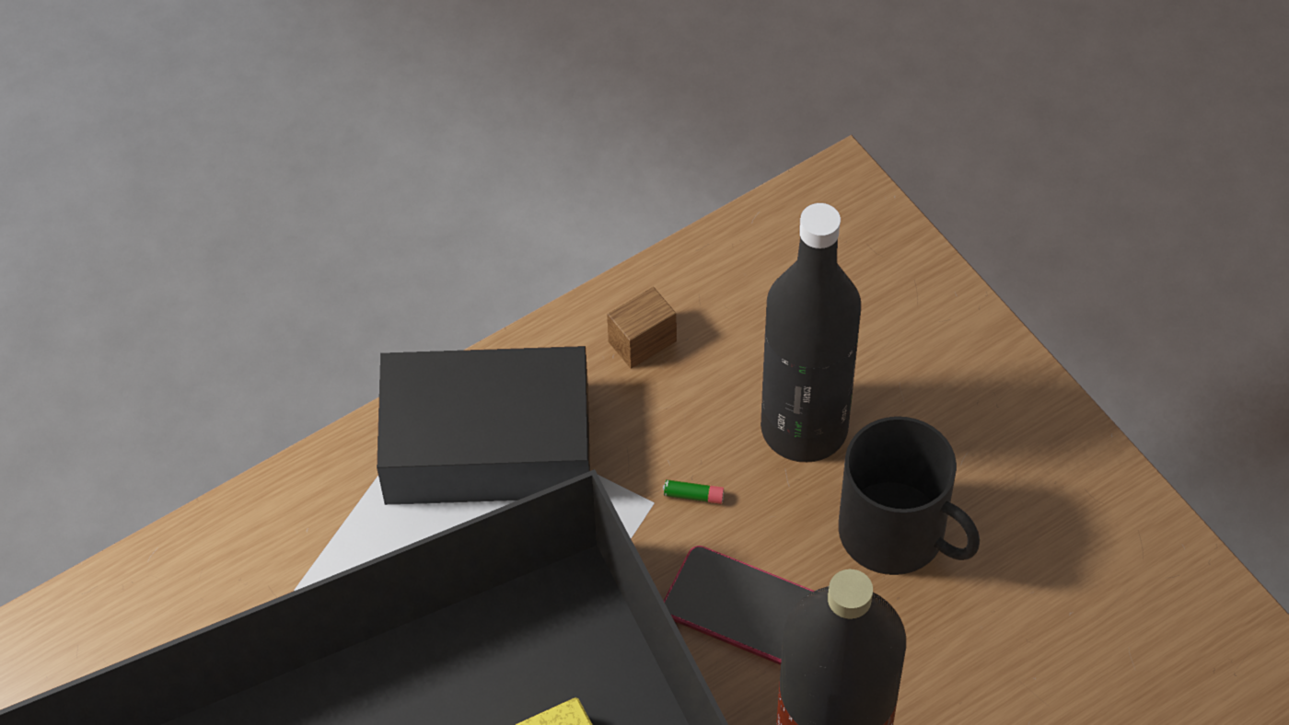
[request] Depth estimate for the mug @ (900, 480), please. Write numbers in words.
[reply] Two hundred seven centimetres.
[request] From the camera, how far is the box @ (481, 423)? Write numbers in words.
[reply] Two hundred four centimetres.
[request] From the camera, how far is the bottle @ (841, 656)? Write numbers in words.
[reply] One hundred seventy centimetres.
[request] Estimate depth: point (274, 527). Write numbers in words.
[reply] Two hundred seven centimetres.
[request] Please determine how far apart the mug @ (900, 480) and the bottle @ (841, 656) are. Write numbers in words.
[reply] Thirty-nine centimetres.
